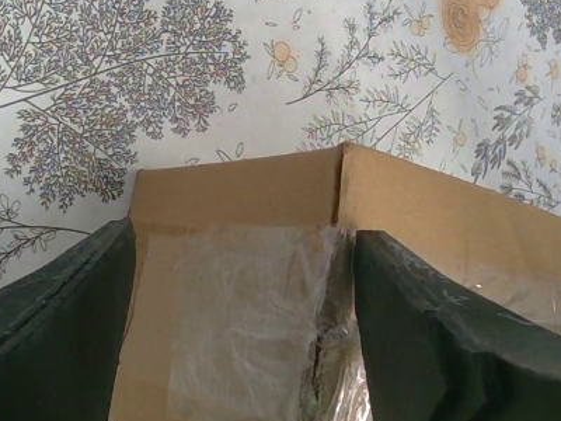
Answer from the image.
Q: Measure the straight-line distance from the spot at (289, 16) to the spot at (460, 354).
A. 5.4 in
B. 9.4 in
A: B
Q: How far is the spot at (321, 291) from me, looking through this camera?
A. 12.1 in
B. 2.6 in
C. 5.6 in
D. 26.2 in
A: C
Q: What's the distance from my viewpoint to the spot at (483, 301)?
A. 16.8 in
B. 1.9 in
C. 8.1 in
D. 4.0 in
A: D
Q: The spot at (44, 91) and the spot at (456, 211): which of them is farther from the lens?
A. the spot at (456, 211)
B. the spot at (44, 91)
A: B
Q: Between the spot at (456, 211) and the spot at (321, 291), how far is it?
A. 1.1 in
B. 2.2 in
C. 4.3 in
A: B
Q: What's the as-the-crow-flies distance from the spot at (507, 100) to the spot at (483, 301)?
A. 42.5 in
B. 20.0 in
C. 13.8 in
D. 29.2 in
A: C
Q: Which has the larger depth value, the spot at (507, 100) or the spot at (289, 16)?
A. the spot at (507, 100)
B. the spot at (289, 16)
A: A
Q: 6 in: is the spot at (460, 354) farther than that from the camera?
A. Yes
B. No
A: B
